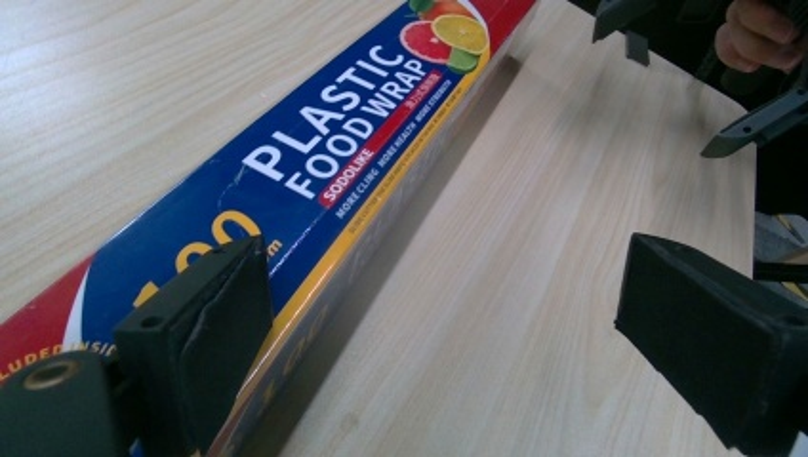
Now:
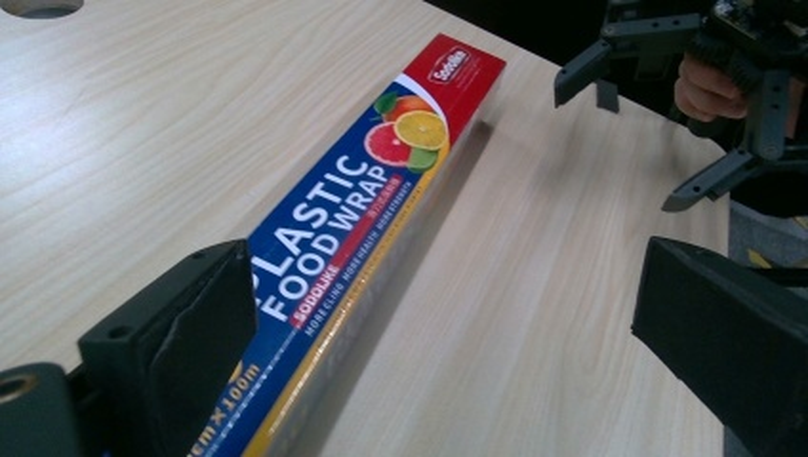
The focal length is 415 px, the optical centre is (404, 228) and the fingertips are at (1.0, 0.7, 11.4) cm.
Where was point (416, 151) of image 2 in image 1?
[456, 52]
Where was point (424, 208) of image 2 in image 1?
[456, 122]
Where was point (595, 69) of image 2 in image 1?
[640, 1]
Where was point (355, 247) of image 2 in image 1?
[391, 135]
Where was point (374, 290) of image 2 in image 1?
[404, 193]
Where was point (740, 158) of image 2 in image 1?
[797, 99]
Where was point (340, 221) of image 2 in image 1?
[374, 107]
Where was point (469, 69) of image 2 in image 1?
out of view
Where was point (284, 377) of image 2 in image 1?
[314, 256]
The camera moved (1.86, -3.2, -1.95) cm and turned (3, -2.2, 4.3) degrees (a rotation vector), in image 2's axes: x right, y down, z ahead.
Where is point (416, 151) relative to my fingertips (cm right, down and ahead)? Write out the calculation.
In image 1: (456, 52)
Lens distortion: small
Without the rotation = (456, 52) rotated by (-3, 2.2, -4.3) degrees = (459, 72)
Disparity in y = 72 - 151 = -79 px
Pixels from centre = 72 - 228 = -156 px
Depth = (focal length · move down - pixels from centre · move ahead) / disparity = (415 · (-3.2) - (-156) · (-1.95)) / (-79) = (-1328 - 304.2) / (-79) = -1632.2 / (-79) = 20.7 cm
Right of the camera = (x - centre x) · depth / focal length = (416 - 404) · 20.7 / 415 = 0.6 cm
Down from the camera = (y - centre y) · depth / focal length = (151 - 228) · 20.7 / 415 = -3.8 cm
Offset = (right, down, depth) - fingertips = (0.6, -3.8, 20.7) - (1.0, 0.7, 11.4) = (-0.4, -4.5, 9.3) cm
Between the fingers? no
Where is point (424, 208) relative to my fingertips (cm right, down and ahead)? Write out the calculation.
In image 1: (456, 122)
Lens distortion: small
Without the rotation = (456, 122) rotated by (-3, 2.2, -4.3) degrees = (464, 140)
Disparity in y = 140 - 208 = -68 px
Pixels from centre = 140 - 228 = -88 px
Depth = (focal length · move down - pixels from centre · move ahead) / disparity = (415 · (-3.2) - (-88) · (-1.95)) / (-68) = (-1328 - 171.6) / (-68) = -1499.6 / (-68) = 22.1 cm
Right of the camera = (x - centre x) · depth / focal length = (424 - 404) · 22.1 / 415 = 1.1 cm
Down from the camera = (y - centre y) · depth / focal length = (208 - 228) · 22.1 / 415 = -1.1 cm
Offset = (right, down, depth) - fingertips = (1.1, -1.1, 22.1) - (1.0, 0.7, 11.4) = (0.1, -1.8, 10.7) cm
Between the fingers? no
